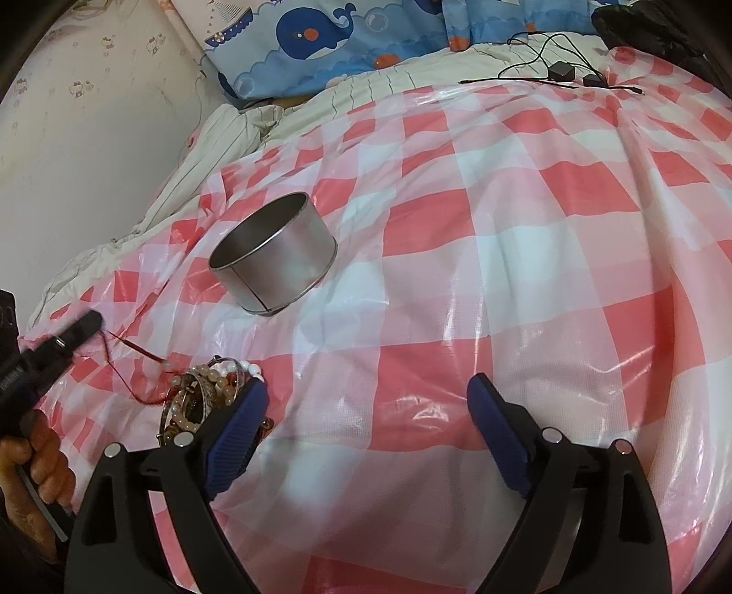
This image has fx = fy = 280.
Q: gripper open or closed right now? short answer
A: open
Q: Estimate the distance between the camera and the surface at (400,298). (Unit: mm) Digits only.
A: 145
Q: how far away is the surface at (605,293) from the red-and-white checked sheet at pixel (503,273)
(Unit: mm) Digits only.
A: 51
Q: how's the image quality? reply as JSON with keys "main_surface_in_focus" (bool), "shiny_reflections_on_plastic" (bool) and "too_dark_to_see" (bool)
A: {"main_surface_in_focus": true, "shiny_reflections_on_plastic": true, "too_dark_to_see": false}
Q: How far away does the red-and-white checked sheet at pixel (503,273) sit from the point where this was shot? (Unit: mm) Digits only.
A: 121
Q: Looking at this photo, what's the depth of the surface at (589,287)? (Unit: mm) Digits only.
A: 95
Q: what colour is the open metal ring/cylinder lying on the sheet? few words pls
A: silver-grey
